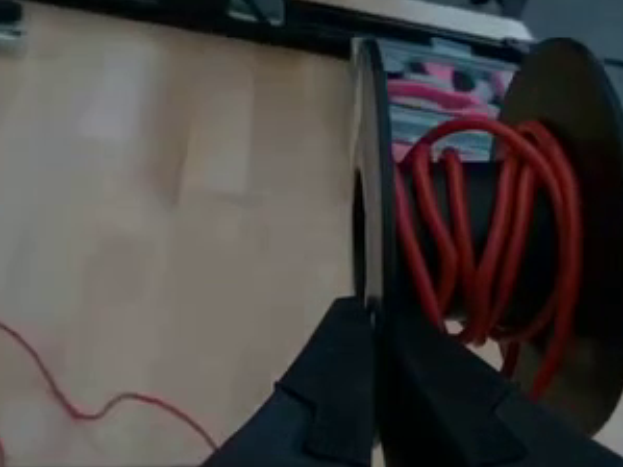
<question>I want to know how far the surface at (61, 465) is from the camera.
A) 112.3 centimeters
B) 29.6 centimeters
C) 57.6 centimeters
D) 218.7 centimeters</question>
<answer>B)</answer>
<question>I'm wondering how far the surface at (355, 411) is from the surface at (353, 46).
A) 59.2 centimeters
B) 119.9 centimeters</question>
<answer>A)</answer>
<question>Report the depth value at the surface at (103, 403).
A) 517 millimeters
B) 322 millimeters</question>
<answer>B)</answer>
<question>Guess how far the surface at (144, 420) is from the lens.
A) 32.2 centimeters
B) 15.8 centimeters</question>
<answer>A)</answer>
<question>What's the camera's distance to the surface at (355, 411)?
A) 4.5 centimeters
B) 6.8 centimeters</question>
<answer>B)</answer>
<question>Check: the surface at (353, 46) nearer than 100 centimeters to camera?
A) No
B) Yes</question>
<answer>B)</answer>
